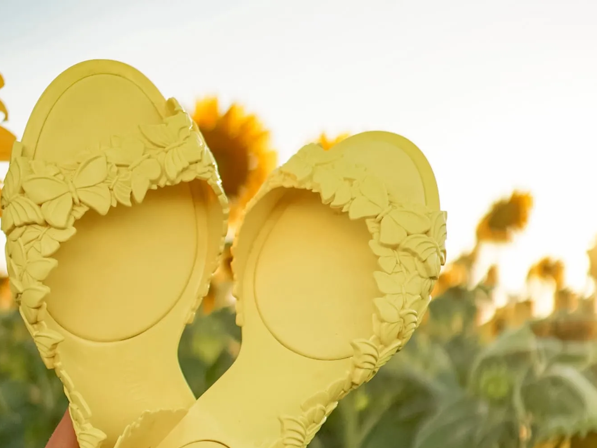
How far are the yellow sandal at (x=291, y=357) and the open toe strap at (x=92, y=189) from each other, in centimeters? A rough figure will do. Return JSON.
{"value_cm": 12}
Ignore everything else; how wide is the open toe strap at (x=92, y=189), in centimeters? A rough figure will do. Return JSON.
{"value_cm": 9}
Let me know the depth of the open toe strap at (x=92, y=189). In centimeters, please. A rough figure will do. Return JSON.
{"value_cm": 46}
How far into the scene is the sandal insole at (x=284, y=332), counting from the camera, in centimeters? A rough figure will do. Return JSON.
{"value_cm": 51}
